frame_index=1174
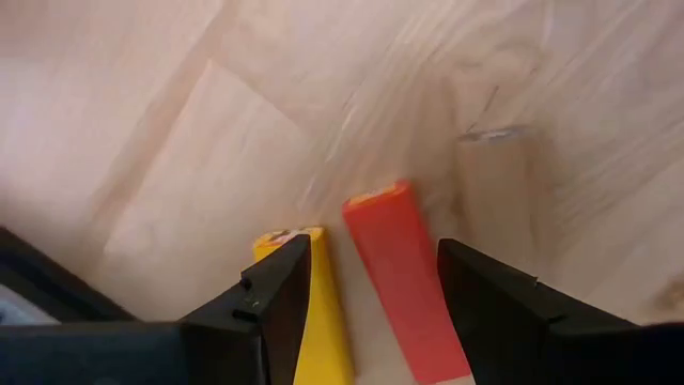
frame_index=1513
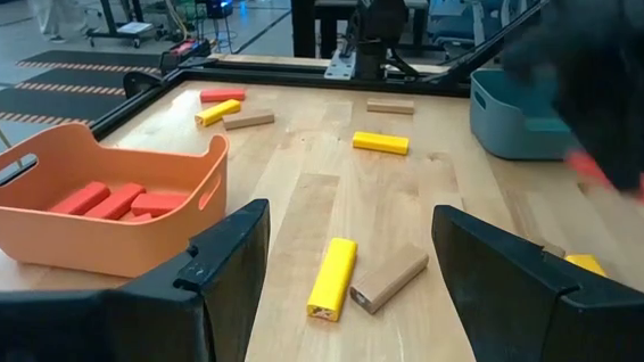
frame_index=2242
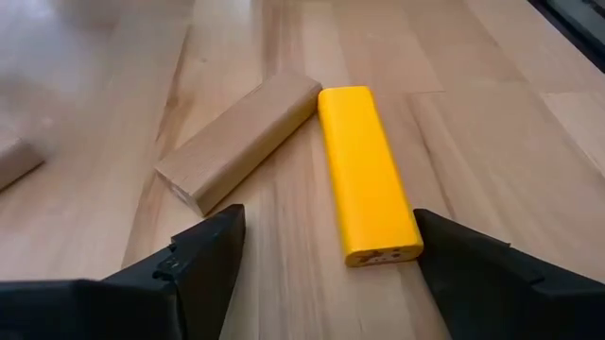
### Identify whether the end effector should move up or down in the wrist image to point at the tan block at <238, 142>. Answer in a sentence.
In the camera picture, the jaws need to travel toward the tan block at <238, 142> by going up.

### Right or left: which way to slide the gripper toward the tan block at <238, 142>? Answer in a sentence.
For alignment with the tan block at <238, 142>, the direction of travel is left.

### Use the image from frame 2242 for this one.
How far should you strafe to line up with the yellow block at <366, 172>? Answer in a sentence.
The side offset from the fingertips to the yellow block at <366, 172> works out to 0.011 meters right.

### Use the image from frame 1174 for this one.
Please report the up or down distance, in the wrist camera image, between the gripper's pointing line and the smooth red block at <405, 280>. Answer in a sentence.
In end-effector coordinates, the vertical delta from the gripper's pointing axis to the smooth red block at <405, 280> is 0.009 meters down.

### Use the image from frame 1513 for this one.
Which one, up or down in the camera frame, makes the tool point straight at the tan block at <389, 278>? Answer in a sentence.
For pointing at the tan block at <389, 278>, the required shift in the wrist image is down.

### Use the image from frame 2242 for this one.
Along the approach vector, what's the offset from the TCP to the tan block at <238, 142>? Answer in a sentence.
Moving straight along its axis, the tool tip reaches the level of the tan block at <238, 142> after 0.016 meters.

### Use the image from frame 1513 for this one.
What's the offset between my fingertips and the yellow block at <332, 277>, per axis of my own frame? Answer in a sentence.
The three-part move needed to put the fingertips on the yellow block at <332, 277> is 0.004 meters left, 0.138 meters down and 0.155 meters forward.

